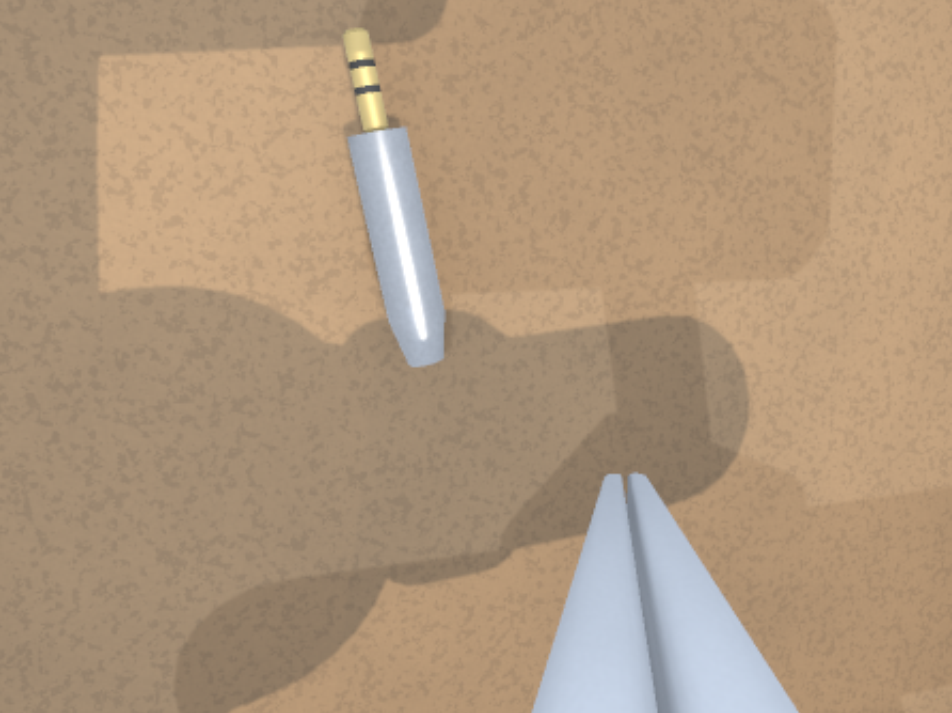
What's the distance from my viewpoint to the plug at (393,214) (millimeters)? Reply in plain English.

Close to 99 millimeters.

What's the distance from my viewpoint to the tray at (654,201) (millimeters)? Reply in plain English.

Close to 117 millimeters.

What's the distance from my viewpoint to pixel (374,346) (millimeters)? Reply in plain English.

Close to 109 millimeters.

left/right + up/down from the gripper axis to the tray at (654,201)
Give it in millimeters. Reply in plain English.

The offset is 7 millimeters right and 30 millimeters up.

